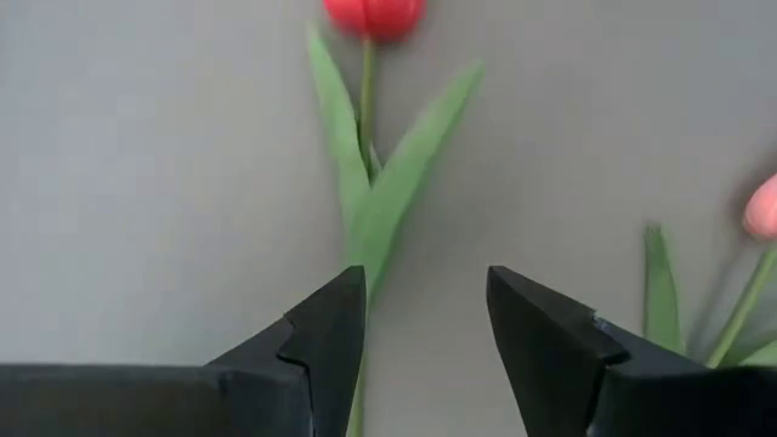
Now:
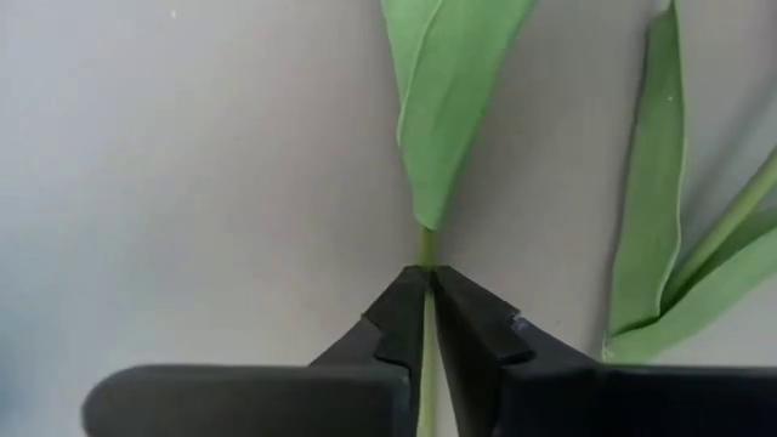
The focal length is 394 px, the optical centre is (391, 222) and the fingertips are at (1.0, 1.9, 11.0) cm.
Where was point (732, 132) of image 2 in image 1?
[713, 288]
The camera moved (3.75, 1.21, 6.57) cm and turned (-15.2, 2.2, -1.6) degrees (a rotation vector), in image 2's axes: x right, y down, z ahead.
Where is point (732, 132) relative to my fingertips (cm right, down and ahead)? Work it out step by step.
Same point in image 1: (713, 288)
Lens distortion: small
Without the rotation = (713, 288) rotated by (15.2, -2.2, 1.6) degrees = (685, 191)
Disparity in y = 191 - 132 = 59 px
Pixels from centre = 191 - 222 = -31 px
Depth = (focal length × move down - pixels from centre × move ahead) / disparity = (394 × 1.21 - (-31) × 6.57) / 59 = (476.74 - (-203.67)) / 59 = 680.41 / 59 = 11.5 cm
Right of the camera ≈ 10.1 cm
Down from the camera ≈ -2.7 cm
Offset = (right, down, depth) - fingertips = (10.1, -2.7, 11.5) - (1.0, 1.9, 11.0) = (9.1, -4.6, 0.5) cm
Would the fingertips close on that exact spot? no
